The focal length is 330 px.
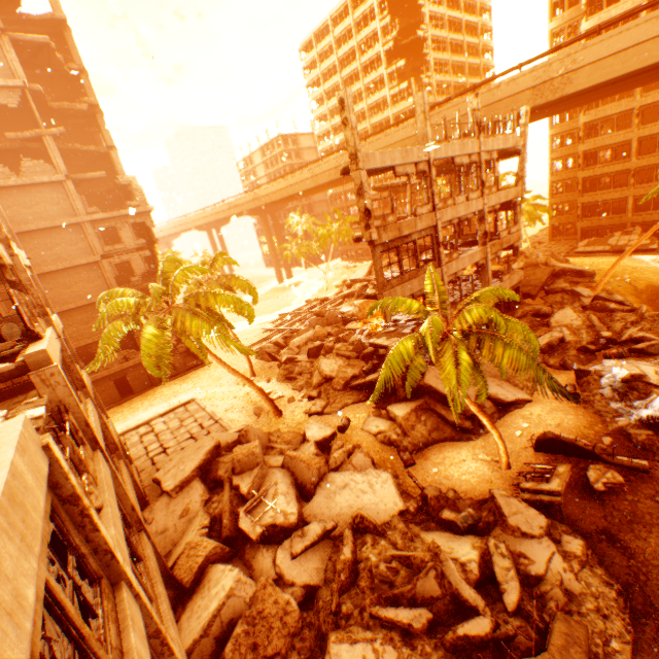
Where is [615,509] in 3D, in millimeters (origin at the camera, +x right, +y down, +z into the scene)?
(9905, 6228, 11422)

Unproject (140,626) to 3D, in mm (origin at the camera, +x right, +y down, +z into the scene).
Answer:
(-2771, 4356, 4832)

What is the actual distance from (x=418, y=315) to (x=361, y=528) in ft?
25.1

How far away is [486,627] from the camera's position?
311 inches

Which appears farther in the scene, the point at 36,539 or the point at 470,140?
the point at 470,140

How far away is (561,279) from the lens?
1101 inches

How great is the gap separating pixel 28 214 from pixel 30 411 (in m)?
27.1

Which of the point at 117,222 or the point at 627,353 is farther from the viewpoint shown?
the point at 117,222

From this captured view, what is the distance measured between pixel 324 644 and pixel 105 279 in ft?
97.7

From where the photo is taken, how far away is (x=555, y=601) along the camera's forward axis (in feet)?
29.8

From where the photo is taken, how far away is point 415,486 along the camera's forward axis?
14.4 meters

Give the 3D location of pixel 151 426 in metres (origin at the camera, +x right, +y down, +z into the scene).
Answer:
(-12.39, 6.79, 22.98)

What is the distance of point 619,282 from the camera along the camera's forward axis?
92.9 feet

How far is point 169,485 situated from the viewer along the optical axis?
1402 cm

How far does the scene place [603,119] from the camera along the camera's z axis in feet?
123

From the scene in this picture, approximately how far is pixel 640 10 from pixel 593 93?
6547 millimetres

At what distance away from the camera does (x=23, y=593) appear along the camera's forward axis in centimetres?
237

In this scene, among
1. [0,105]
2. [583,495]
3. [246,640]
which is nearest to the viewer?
[246,640]

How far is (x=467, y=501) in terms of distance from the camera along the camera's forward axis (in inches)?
504

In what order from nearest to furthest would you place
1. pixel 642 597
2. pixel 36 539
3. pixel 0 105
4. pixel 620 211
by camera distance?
pixel 36 539 → pixel 642 597 → pixel 0 105 → pixel 620 211

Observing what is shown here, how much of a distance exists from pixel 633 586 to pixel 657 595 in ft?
1.61

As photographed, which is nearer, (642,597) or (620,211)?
(642,597)

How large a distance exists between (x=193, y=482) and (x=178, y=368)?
20.8 metres
